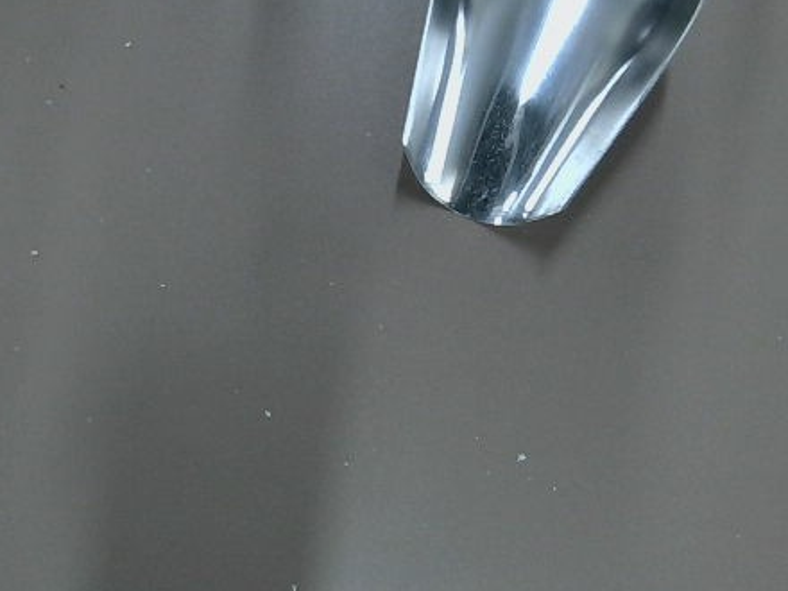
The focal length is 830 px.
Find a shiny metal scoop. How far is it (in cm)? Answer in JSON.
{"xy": [557, 27], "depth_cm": 31.6}
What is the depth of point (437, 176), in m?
0.33
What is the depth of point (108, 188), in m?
0.34
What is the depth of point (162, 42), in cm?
34.9
